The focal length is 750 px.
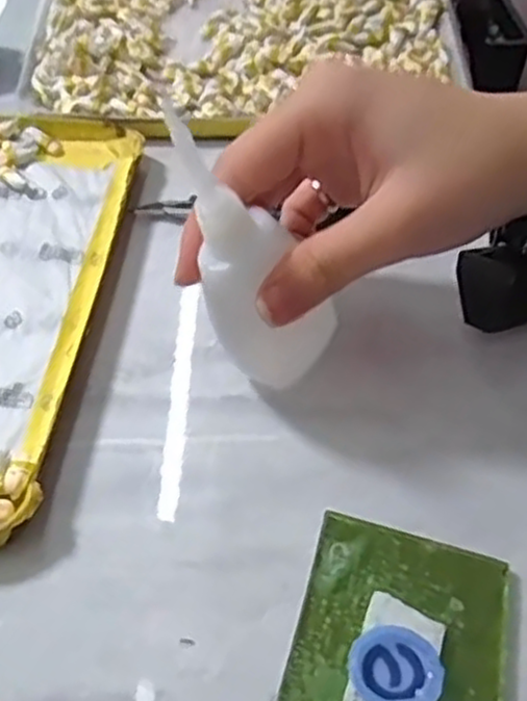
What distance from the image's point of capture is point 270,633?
23.1 centimetres

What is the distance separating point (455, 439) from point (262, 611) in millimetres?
104

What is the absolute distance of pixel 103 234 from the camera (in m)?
0.356

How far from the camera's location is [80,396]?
297mm

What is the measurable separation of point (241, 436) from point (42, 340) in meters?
0.094

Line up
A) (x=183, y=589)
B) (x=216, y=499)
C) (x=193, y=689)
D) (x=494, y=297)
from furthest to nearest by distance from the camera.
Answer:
(x=494, y=297)
(x=216, y=499)
(x=183, y=589)
(x=193, y=689)

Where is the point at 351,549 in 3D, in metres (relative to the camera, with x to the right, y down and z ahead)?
(0.030, 0.067, 0.248)

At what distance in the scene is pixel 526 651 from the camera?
9.03 inches

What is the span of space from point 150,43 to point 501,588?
0.372m

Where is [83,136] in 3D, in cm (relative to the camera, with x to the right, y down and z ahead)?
(-9.3, -10.7, 40.8)

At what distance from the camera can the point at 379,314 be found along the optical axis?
0.336 meters

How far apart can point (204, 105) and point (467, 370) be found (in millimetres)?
211

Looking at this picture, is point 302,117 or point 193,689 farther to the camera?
point 302,117

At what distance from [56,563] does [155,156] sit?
0.237 metres

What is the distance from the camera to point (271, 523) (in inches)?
10.23

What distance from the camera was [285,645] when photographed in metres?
0.228

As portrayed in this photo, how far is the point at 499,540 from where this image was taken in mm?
258

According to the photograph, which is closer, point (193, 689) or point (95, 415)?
point (193, 689)

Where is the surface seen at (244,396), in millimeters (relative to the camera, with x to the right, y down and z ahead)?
(-8, 19, 301)

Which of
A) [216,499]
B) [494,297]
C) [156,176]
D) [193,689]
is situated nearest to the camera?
[193,689]

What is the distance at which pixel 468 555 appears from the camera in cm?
24.8

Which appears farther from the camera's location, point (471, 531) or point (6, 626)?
point (471, 531)

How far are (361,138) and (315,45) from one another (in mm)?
232
